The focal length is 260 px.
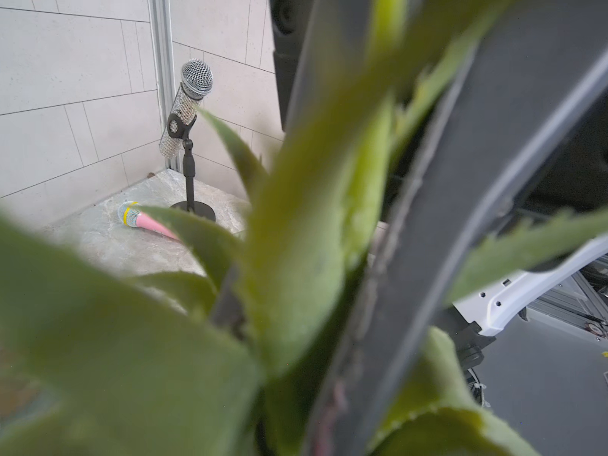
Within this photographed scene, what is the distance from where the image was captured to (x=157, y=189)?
0.66 m

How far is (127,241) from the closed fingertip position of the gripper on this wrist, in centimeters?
54.4

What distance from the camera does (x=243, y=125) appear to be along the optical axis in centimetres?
68.2

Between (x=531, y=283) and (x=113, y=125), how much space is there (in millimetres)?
804

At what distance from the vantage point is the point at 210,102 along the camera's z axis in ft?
2.22

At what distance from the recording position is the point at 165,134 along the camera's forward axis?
1.673ft

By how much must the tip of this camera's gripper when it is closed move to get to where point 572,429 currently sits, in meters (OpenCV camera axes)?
(0.455, 0.262, 0.342)

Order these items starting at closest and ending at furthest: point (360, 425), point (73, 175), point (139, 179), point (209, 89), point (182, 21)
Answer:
point (360, 425)
point (209, 89)
point (73, 175)
point (182, 21)
point (139, 179)

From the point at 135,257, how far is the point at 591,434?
856 mm

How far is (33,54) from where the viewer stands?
40.0 cm

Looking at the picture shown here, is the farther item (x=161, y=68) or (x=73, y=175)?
(x=161, y=68)

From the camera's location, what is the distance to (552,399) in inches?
18.44

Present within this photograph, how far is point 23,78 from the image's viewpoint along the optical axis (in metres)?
0.40

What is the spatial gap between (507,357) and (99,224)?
874 millimetres

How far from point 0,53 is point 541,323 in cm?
113.0

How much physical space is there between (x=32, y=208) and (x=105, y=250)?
15.7 cm

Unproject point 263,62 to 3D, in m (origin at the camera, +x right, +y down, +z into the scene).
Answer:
(-0.096, -0.354, 0.597)

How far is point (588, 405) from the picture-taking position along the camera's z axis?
18.82 inches

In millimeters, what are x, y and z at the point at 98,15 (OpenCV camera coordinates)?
(-385, -372, 474)

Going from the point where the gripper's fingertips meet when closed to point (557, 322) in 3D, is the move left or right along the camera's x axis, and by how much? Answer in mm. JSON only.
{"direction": "right", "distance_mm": 612}

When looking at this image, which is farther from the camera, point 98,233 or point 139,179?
point 139,179

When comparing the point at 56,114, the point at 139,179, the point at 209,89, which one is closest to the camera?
the point at 209,89

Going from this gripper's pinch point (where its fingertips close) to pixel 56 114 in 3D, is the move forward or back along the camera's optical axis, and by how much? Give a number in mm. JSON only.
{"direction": "forward", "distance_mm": 363}

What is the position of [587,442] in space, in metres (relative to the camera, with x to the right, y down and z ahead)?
(0.463, 0.328, 0.425)

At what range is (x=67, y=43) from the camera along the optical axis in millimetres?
438

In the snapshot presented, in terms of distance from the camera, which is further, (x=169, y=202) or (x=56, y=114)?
(x=169, y=202)

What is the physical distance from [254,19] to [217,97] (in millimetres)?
190
